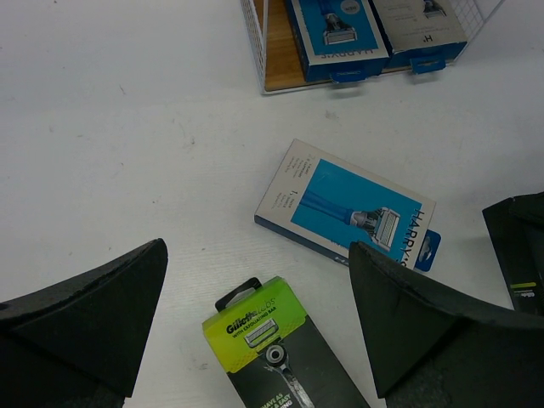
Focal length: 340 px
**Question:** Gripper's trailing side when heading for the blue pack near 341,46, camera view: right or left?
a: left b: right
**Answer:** a

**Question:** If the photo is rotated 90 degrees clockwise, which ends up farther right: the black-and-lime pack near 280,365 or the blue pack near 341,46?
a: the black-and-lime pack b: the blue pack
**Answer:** b

